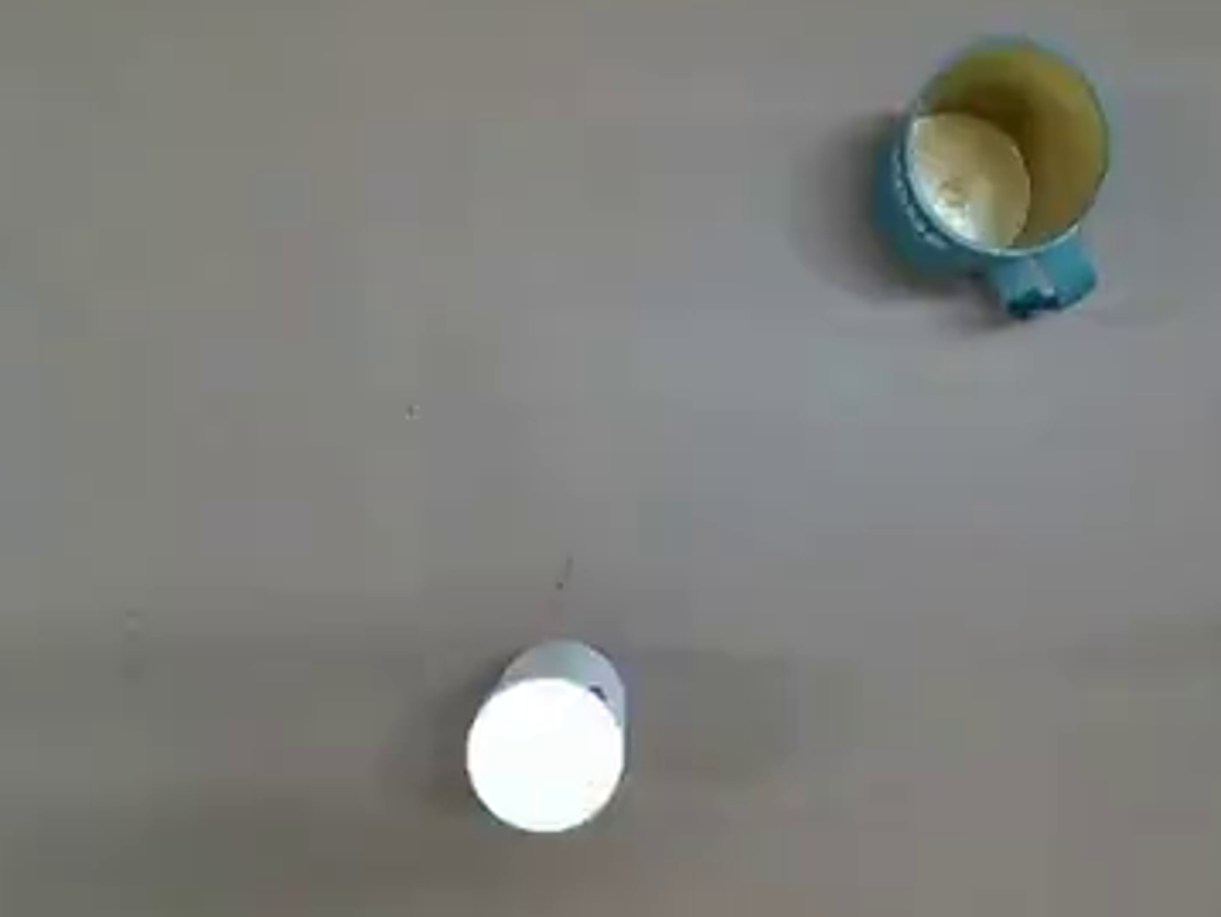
Operator: Plotting raw top-origin pixel (x, y) centers on a standard y-up chart, which point sits nearer the chart's top, the white lid located at [547, 755] or the blue mug located at [983, 175]?
Robot: The white lid
Operator: If the blue mug located at [983, 175] drifted to the right in the image and the white lid located at [547, 755] didn't move, would the two get closer horizontally?
Robot: No
